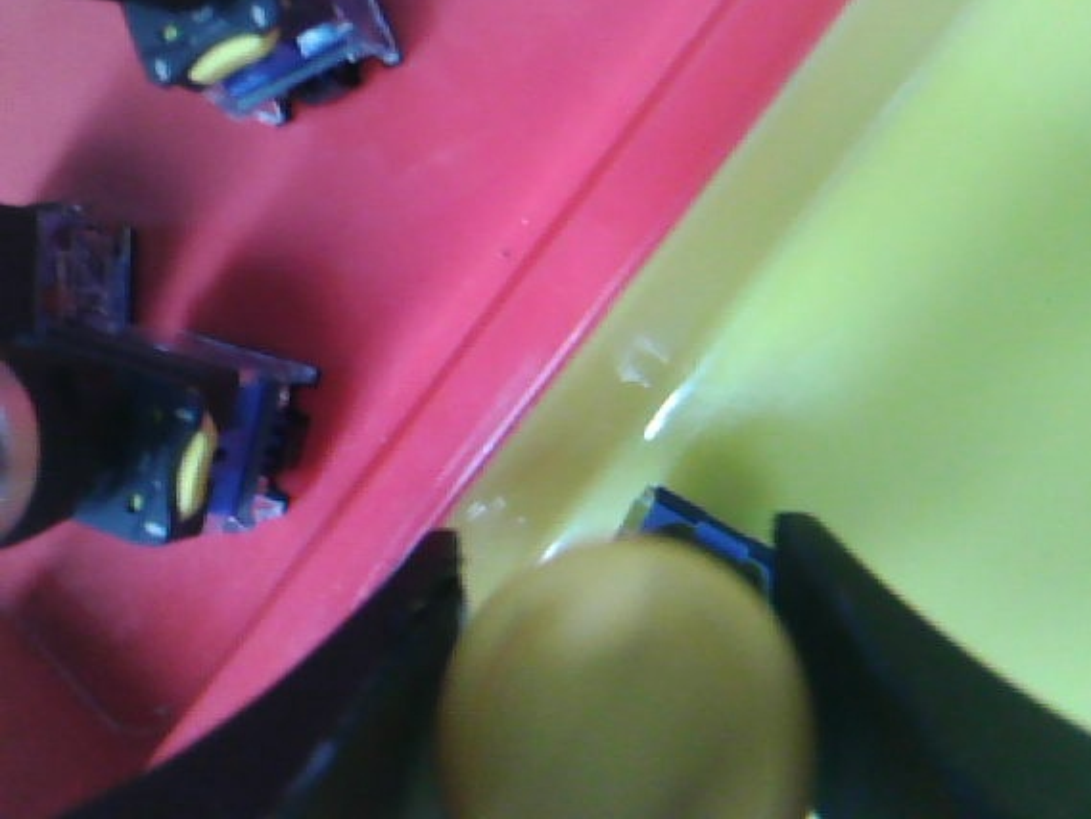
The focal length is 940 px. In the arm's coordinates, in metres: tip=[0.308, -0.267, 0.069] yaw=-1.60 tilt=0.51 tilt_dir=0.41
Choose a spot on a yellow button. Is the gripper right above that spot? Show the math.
Yellow button: pixel (244, 50)
Spot straight below the gripper: (631, 595)
Gap right in the image ≈ -0.061 m
Gap up in the image ≈ 0.079 m
Image right, in the arm's axes = (cos(yaw), sin(yaw)) = (cos(-1.60), sin(-1.60)) = (-0.029, -1.000)
Image up, in the arm's axes = (-sin(yaw), cos(yaw)) = (1.000, -0.029)
Move = gap right × image right + gap up × image up = -0.061 × (-0.029, -1.000) + 0.079 × (1.000, -0.029) = (0.081, 0.059) m
New position = tip + move = (0.308, -0.267) + (0.081, 0.059) = (0.389, -0.208) m
Distance to move = √(0.081² + 0.059²) = 0.100 m
Lined up (within 0.02 m)? 0.100 ≥ 0.02, so no
